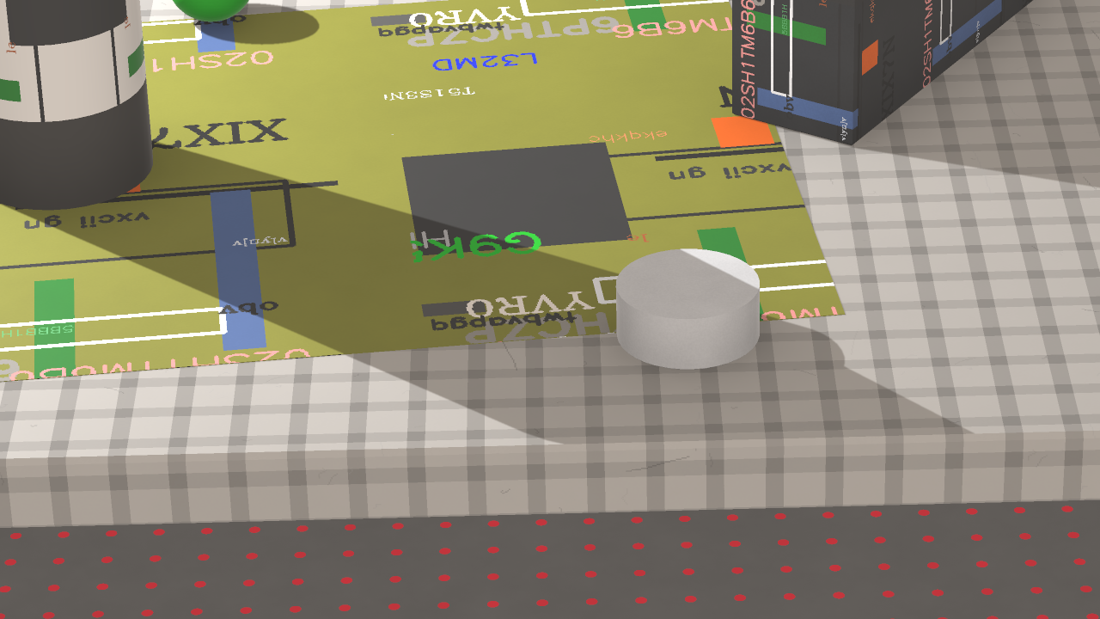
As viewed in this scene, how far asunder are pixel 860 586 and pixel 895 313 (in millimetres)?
1414

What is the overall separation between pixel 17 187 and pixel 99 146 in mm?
38

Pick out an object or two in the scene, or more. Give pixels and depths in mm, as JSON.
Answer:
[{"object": "cap", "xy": [687, 309], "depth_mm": 1428}]

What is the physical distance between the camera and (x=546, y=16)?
5.589ft

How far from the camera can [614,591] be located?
2.87 metres

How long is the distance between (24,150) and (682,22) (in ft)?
1.03

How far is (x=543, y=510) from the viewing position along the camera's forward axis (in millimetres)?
1401

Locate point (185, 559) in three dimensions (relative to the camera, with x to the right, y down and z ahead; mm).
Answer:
(-277, 190, 2917)

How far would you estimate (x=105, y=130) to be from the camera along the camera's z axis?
5.076ft

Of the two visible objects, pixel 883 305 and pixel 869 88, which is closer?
pixel 883 305

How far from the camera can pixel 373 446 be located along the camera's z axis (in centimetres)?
139.1

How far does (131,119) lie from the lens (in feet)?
5.11

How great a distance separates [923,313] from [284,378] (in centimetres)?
24.5

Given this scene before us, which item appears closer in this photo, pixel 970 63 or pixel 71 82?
pixel 71 82

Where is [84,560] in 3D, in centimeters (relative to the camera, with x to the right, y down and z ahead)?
(-35.4, 19.1, 291.9)

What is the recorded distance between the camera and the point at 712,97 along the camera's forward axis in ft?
5.35

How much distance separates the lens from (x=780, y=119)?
63.06 inches
